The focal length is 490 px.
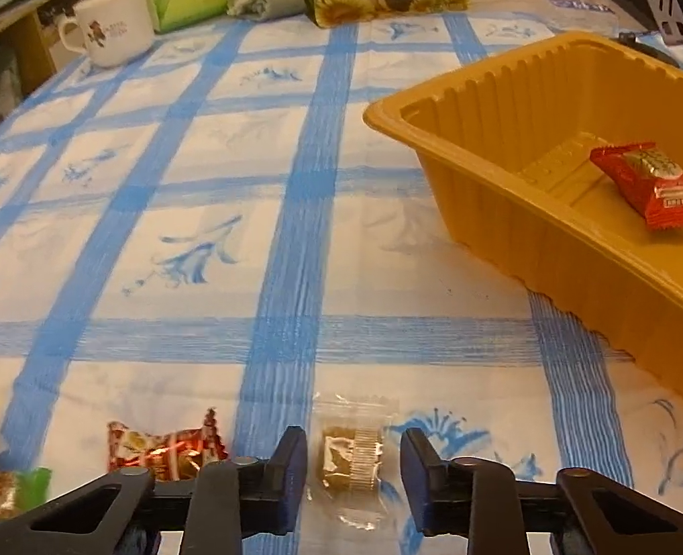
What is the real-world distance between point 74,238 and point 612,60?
358 millimetres

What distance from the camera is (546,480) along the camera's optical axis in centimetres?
15.4

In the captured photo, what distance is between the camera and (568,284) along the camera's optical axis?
18.4 centimetres

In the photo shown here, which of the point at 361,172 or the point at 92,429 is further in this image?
the point at 361,172

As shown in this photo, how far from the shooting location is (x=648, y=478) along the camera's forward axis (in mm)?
147

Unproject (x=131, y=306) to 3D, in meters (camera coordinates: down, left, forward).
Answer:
(0.013, 0.102, 0.230)

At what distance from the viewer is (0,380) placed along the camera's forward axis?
0.205m

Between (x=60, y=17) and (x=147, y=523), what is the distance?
138.2 centimetres

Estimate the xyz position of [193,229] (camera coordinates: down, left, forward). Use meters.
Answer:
(-0.027, 0.080, 0.266)

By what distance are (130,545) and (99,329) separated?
0.179 meters

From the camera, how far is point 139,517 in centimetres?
7.2

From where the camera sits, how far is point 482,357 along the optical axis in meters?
0.193

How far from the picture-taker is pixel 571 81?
0.281 meters

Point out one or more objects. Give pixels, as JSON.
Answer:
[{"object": "orange tray", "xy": [488, 190]}]

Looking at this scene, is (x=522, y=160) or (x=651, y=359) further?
(x=522, y=160)

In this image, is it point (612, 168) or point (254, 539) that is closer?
point (254, 539)

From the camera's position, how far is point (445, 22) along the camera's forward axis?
0.480 metres

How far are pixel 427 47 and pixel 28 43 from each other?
1.000 metres
